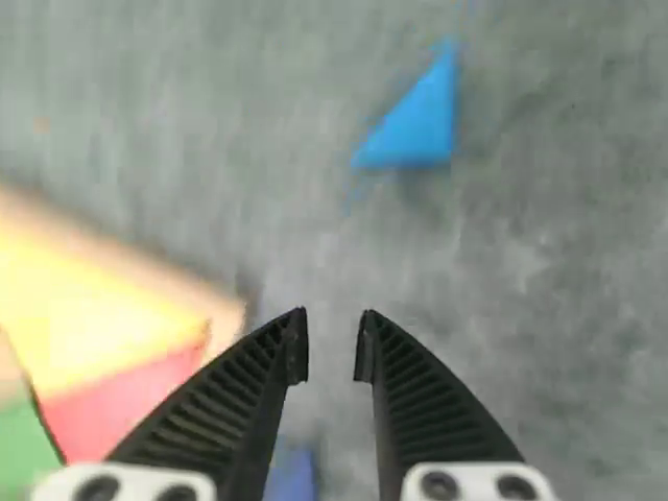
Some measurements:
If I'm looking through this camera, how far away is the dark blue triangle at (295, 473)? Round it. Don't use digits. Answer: eighteen centimetres
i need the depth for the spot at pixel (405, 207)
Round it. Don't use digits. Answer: seventeen centimetres
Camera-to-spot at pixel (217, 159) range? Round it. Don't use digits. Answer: seventeen centimetres
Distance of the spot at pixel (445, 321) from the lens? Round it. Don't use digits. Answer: eighteen centimetres
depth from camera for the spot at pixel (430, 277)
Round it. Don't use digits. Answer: eighteen centimetres
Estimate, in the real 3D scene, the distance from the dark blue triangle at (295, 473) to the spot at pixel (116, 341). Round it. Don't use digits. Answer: eight centimetres
